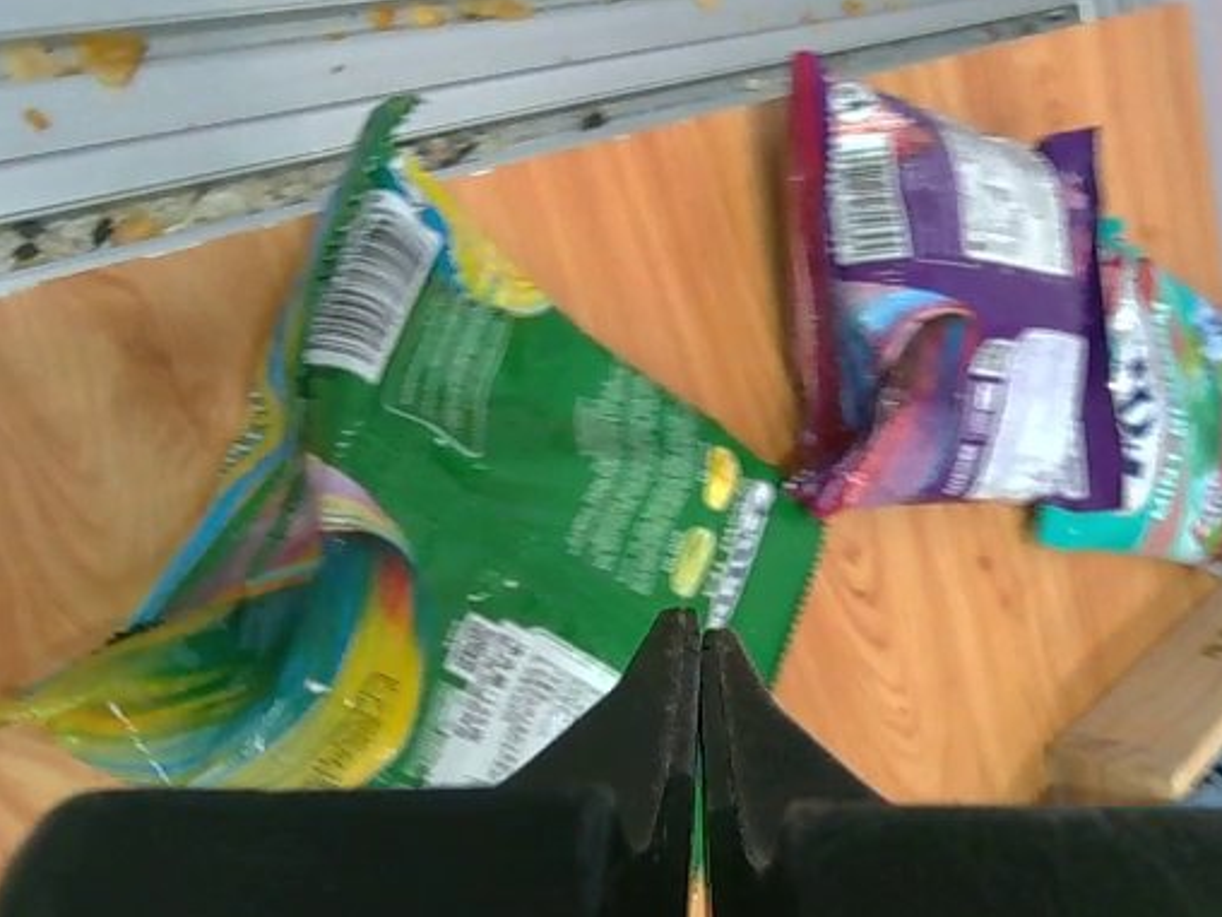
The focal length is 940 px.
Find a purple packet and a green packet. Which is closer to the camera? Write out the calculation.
Purple packet: pixel (946, 338), depth ~ 26.7 cm
Green packet: pixel (1187, 359), depth ~ 41.6 cm
Comparison: 26.7 < 41.6
Closer to the camera: purple packet
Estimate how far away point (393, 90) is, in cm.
24.5
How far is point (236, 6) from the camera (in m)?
0.22
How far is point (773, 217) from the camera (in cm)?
27.6
